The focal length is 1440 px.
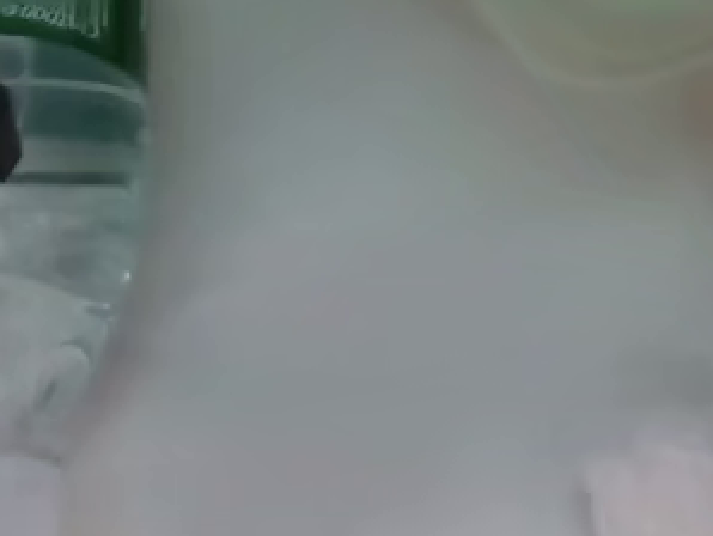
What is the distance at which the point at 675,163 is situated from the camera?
32.1cm

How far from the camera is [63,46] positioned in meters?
0.286

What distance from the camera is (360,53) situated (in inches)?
13.32

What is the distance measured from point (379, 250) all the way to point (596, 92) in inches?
2.47

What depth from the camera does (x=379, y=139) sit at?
1.082ft

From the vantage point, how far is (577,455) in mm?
300

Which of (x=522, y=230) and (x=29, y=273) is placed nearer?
(x=29, y=273)

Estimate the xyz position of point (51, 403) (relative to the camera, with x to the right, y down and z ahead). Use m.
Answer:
(-0.059, 0.026, 0.286)

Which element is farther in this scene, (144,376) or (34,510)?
(144,376)

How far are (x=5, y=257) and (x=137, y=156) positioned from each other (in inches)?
1.41

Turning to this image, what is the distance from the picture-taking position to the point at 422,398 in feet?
1.008

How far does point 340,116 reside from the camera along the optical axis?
0.333m

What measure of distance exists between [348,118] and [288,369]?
2.41 inches

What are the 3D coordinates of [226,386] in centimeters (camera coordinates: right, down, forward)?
(-2.8, 2.5, 31.2)

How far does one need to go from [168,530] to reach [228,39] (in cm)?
11.5

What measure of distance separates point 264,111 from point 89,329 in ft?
0.238

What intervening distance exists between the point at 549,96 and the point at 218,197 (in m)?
0.079

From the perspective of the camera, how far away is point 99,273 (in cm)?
29.0

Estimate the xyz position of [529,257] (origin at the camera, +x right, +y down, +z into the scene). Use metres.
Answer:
(0.038, -0.002, 0.316)

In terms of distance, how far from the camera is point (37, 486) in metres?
0.273
